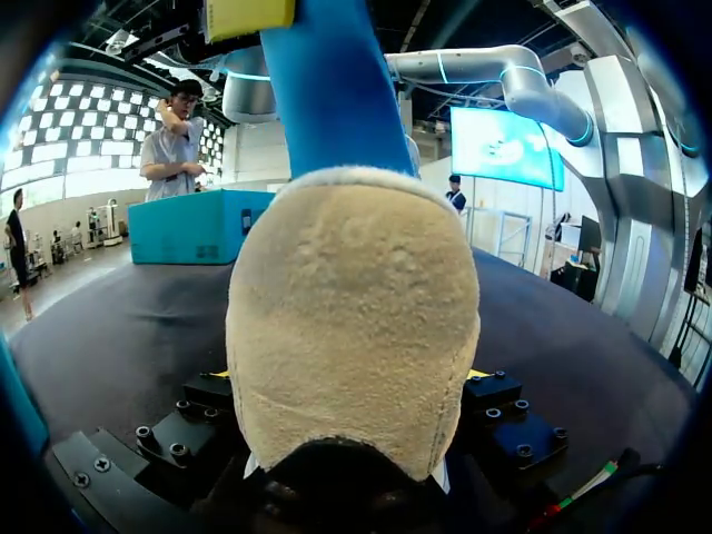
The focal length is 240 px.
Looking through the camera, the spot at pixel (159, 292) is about 25.4 cm away.
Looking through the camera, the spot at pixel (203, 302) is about 24.4 cm away.
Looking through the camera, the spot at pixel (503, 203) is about 285.3 cm away.
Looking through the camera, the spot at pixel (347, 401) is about 4.5 cm away.
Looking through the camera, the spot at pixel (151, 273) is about 32.9 cm away.
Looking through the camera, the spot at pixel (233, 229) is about 41.2 cm away.
